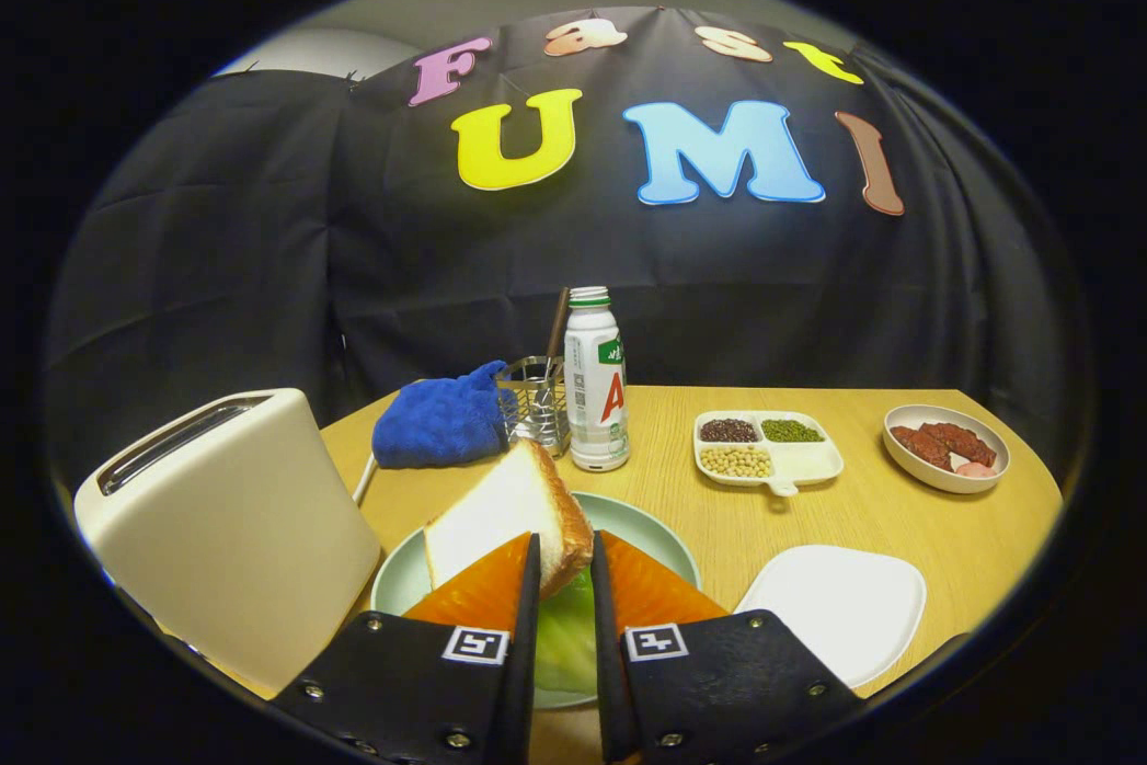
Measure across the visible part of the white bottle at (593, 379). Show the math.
Actual span ~ 6.0 cm
Endpoints: (564, 381), (624, 377)
Apparent span = sqrt((624 - 564)**2 + (381 - 377)**2) = 60 px
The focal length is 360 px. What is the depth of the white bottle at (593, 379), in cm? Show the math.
Distance from the camera = focal length * actual span / apparent span = 360 * 6.0 / 60 = 36.0 cm
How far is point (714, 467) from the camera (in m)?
0.338
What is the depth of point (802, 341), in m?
0.577
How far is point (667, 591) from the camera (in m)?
0.092
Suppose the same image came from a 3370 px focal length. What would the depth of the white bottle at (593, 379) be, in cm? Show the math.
Distance from the camera = focal length * actual span / apparent span = 3370 * 6.0 / 60 = 337.0 cm
